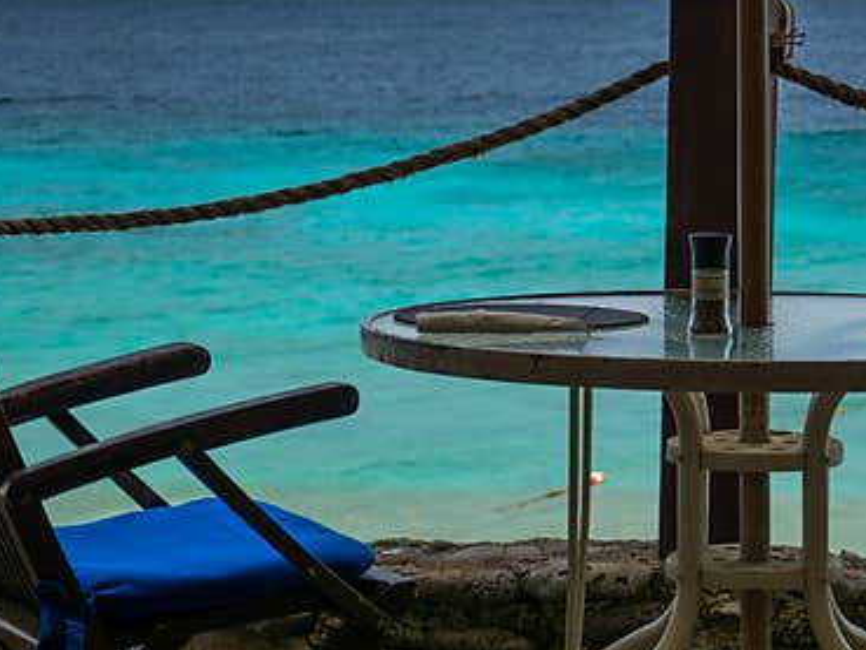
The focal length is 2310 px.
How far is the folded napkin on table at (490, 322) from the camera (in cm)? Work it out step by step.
Opposite edges: (411, 322), (587, 322)
Physical span ~ 20.5 cm
Span in pixels = 587 - 411 = 176 px
Depth = focal length * physical span / span in pixels = 2310 * 20.5 / 176 = 269.1 cm
